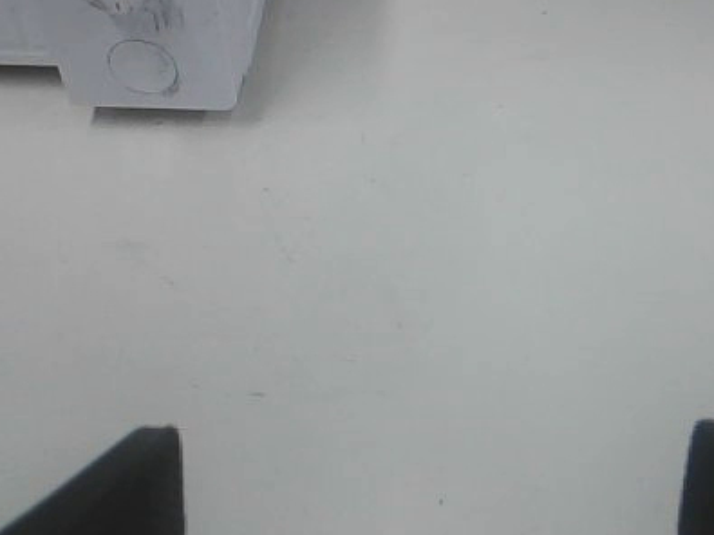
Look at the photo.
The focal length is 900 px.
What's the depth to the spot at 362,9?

I'd estimate 24.0in.

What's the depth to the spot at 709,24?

I'd estimate 23.3in.

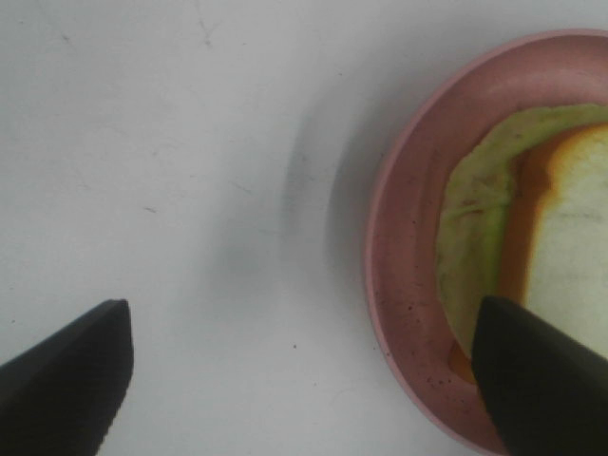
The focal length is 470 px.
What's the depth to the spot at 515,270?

I'd estimate 8.0in.

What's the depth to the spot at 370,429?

I'd estimate 9.9in.

